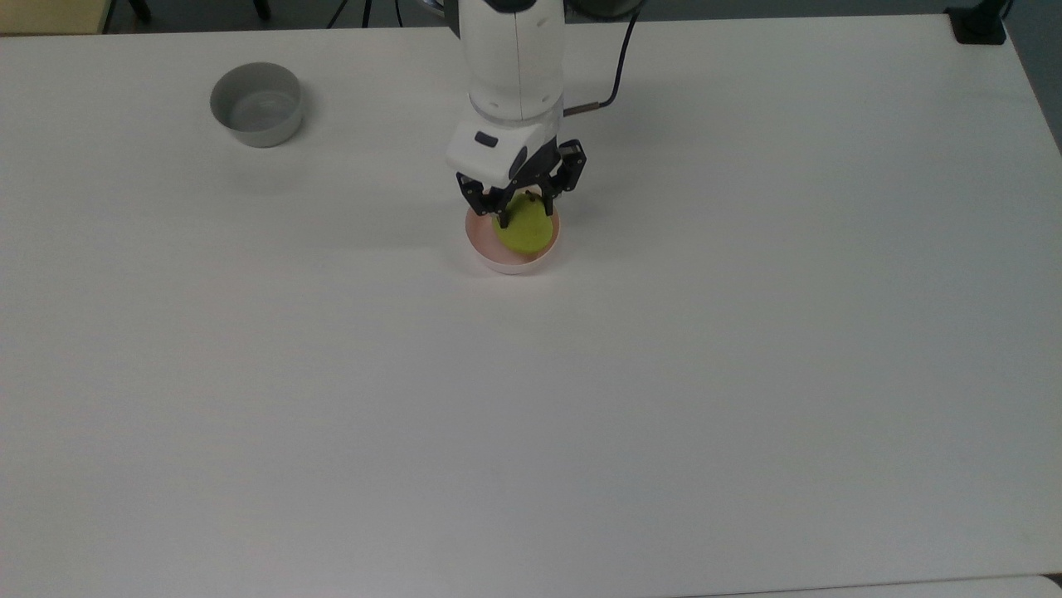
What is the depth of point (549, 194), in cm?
83.5
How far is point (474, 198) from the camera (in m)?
0.794
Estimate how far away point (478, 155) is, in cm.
66.4
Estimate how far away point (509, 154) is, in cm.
66.0
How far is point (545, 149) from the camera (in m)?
0.721
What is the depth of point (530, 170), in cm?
73.9
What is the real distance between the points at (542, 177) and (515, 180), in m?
0.030
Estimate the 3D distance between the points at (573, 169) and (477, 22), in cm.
26.2
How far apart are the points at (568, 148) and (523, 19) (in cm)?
24.3
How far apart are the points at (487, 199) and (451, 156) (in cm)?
16.0
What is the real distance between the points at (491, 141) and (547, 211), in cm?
21.5
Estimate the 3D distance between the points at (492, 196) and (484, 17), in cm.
28.9
